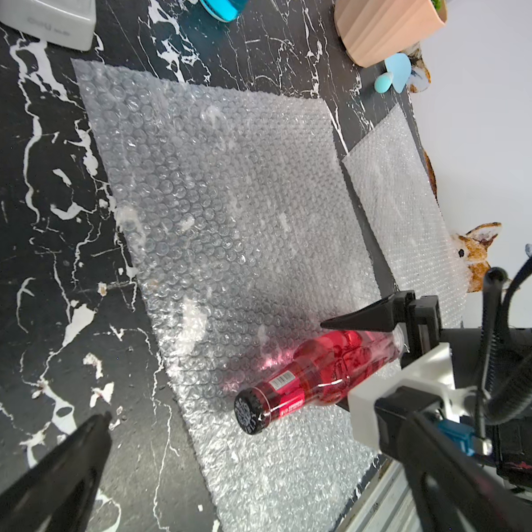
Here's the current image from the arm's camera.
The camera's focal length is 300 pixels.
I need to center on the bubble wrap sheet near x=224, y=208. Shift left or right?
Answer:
left
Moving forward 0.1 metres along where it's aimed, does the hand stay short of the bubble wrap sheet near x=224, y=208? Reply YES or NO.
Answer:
YES
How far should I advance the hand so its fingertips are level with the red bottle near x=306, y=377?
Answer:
about 100 millimetres
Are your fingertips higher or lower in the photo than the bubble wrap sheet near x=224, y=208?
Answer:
lower
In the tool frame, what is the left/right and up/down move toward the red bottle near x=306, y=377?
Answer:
right: 37 millimetres and down: 85 millimetres
